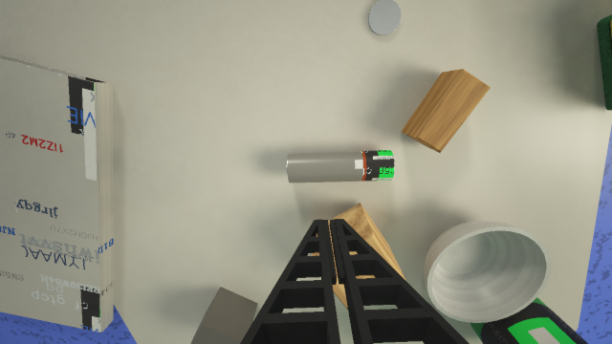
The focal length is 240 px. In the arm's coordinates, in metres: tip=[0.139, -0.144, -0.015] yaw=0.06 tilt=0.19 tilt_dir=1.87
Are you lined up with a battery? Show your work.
Battery: pixel (340, 166)
Where the gripper would land: (323, 180)
Error right in the picture ≈ 0.011 m
Error up in the picture ≈ 0.011 m
Picture right, in the arm's axes = (cos(yaw), sin(yaw)) = (cos(0.06), sin(0.06)) = (0.998, 0.060)
Picture up, in the arm's axes = (-sin(yaw), cos(yaw)) = (-0.060, 0.998)
Move = error right × picture right + error up × picture up = 0.011 × (0.998, 0.060) + 0.011 × (-0.060, 0.998) = (0.010, 0.012) m
New position = tip + move = (0.139, -0.144) + (0.010, 0.012) = (0.149, -0.132) m
Length of the move = √(0.010² + 0.012²) = 0.016 m
Lined up (within 0.02 m)? 0.016 < 0.02, so yes
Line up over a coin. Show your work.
Coin: pixel (384, 17)
Where the gripper would land: (323, 180)
Error right in the picture ≈ 0.039 m
Error up in the picture ≈ 0.099 m
Picture right, in the arm's axes = (cos(yaw), sin(yaw)) = (cos(0.06), sin(0.06)) = (0.998, 0.060)
Picture up, in the arm's axes = (-sin(yaw), cos(yaw)) = (-0.060, 0.998)
Move = error right × picture right + error up × picture up = 0.039 × (0.998, 0.060) + 0.099 × (-0.060, 0.998) = (0.033, 0.101) m
New position = tip + move = (0.139, -0.144) + (0.033, 0.101) = (0.172, -0.043) m
Length of the move = √(0.033² + 0.101²) = 0.106 m
Lined up before moving (within 0.02 m)? 0.106 ≥ 0.02, so no
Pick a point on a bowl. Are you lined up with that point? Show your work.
Bowl: pixel (485, 270)
Where the gripper would land: (323, 180)
Error right in the picture ≈ 0.130 m
Error up in the picture ≈ -0.085 m
Picture right, in the arm's axes = (cos(yaw), sin(yaw)) = (cos(0.06), sin(0.06)) = (0.998, 0.060)
Picture up, in the arm's axes = (-sin(yaw), cos(yaw)) = (-0.060, 0.998)
Move = error right × picture right + error up × picture up = 0.130 × (0.998, 0.060) + (-0.085) × (-0.060, 0.998) = (0.135, -0.077) m
New position = tip + move = (0.139, -0.144) + (0.135, -0.077) = (0.274, -0.221) m
Length of the move = √(0.135² + (-0.077)²) = 0.155 m
Lined up (within 0.02 m)? 0.155 ≥ 0.02, so no
